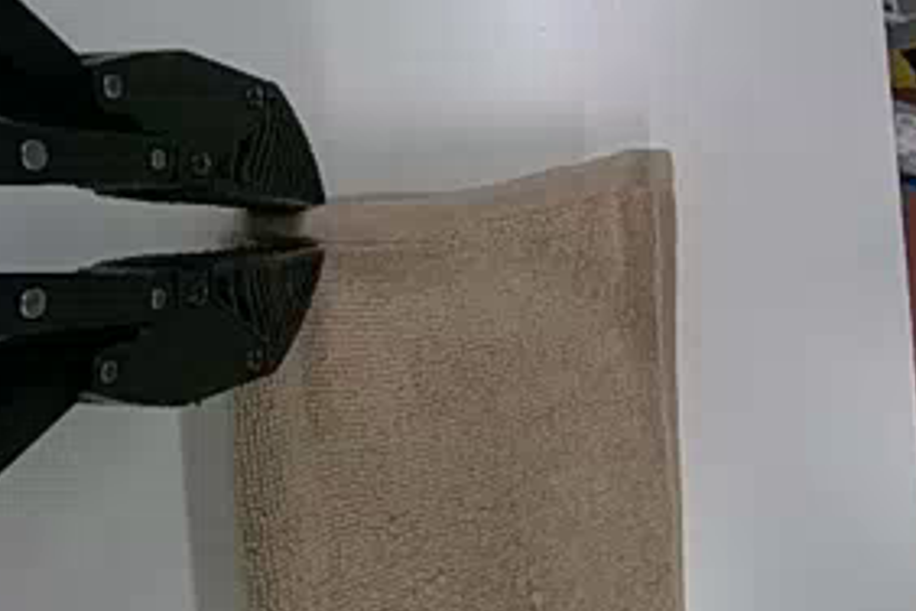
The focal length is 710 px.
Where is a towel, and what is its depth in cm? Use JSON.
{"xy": [423, 489], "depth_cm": 24.9}
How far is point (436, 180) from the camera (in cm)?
26.6
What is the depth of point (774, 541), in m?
0.36
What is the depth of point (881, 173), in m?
0.43
